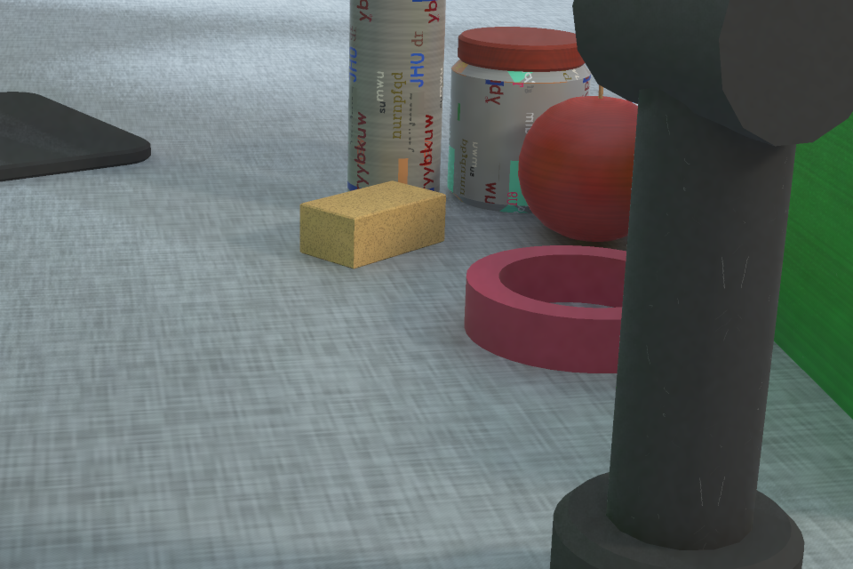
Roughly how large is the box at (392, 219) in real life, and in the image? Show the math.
Real size ≈ 8.2 cm
Edge pixels: (299, 243), (445, 206)
Size in the image = √((445 - 299)² + (243 - 206)²) = 151 px
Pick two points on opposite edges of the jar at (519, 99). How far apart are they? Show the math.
Real size ≈ 11.5 cm
Edge pixels: (516, 212), (522, 26)
Size in the image = √((522 - 516)² + (212 - 26)²) = 186 px
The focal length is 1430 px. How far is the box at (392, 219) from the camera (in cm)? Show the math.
Distance from the camera = focal length × real size / size in the image = 1430 × 8.2 / 151 = 77.7 cm
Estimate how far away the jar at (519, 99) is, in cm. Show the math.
Distance from the camera = focal length × real size / size in the image = 1430 × 11.5 / 186 = 88.4 cm
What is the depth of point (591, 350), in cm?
59.7
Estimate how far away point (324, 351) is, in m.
0.615
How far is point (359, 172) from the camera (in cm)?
80.2
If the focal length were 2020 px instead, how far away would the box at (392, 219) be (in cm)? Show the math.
Distance from the camera = focal length × real size / size in the image = 2020 × 8.2 / 151 = 109.7 cm
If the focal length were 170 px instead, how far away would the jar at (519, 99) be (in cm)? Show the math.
Distance from the camera = focal length × real size / size in the image = 170 × 11.5 / 186 = 10.5 cm
